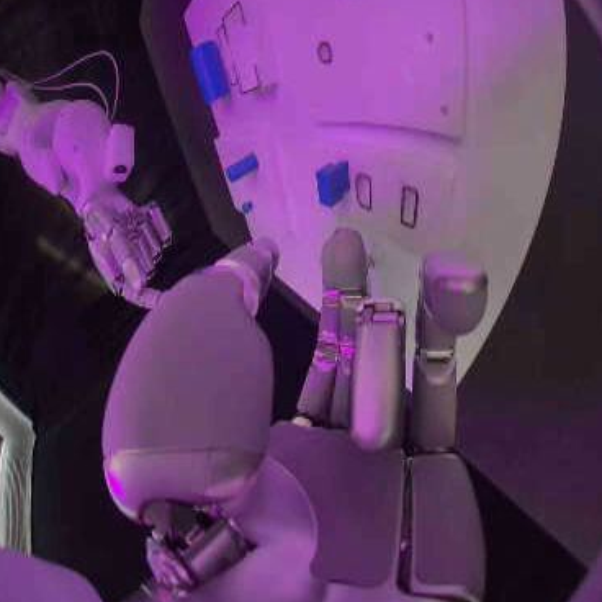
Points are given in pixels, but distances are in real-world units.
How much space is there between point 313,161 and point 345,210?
1.77 inches

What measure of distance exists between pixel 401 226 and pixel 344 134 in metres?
0.066

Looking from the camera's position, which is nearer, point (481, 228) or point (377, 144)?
point (481, 228)

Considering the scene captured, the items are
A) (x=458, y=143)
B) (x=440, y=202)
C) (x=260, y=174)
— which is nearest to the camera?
(x=458, y=143)

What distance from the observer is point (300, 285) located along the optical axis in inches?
13.45

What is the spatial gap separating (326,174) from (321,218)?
7.7cm

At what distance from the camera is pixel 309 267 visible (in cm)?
28.9

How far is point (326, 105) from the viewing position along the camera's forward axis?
0.134 metres

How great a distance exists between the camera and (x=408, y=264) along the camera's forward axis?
16.3cm

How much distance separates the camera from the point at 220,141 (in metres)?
0.278

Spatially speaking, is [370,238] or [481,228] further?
[370,238]

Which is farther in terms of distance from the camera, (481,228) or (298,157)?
(298,157)

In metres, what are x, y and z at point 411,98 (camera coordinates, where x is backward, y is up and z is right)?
(-0.092, 0.086, 0.060)

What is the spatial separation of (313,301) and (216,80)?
0.266 metres

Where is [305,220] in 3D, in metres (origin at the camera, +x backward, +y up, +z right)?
(-0.241, 0.072, 0.005)

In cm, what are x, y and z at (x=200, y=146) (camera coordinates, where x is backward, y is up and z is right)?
(-36.4, 24.1, -19.2)

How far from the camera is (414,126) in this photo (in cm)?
10.0

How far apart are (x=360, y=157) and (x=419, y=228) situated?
5.6 centimetres

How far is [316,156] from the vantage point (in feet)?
0.568

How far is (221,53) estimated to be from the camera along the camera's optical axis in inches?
6.78

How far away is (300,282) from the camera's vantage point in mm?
335

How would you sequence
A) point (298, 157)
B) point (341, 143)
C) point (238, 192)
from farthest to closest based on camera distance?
point (238, 192) → point (298, 157) → point (341, 143)

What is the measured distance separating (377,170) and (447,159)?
0.161 ft
